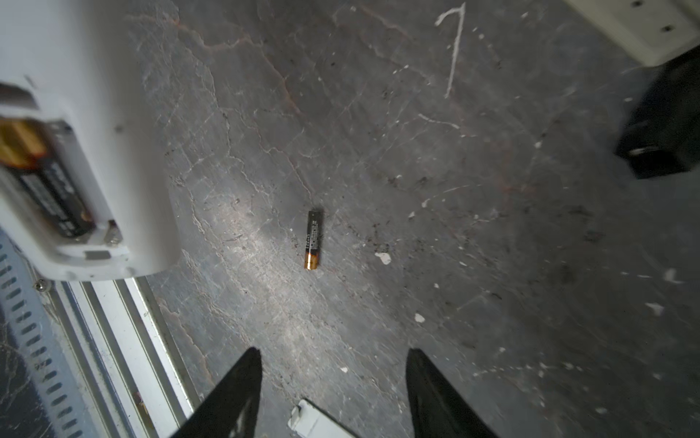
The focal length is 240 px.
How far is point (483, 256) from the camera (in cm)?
19.0
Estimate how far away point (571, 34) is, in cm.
18.5
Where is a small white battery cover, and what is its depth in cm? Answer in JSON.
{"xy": [314, 422], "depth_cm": 19.9}
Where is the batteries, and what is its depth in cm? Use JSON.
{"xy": [312, 241], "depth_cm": 19.5}
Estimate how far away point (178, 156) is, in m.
0.21
